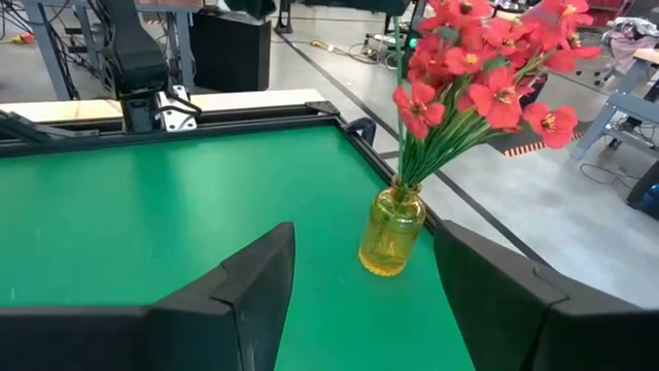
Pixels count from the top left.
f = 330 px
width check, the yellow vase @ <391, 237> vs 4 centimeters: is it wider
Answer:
yes
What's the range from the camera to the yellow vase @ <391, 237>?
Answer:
39.2 centimeters
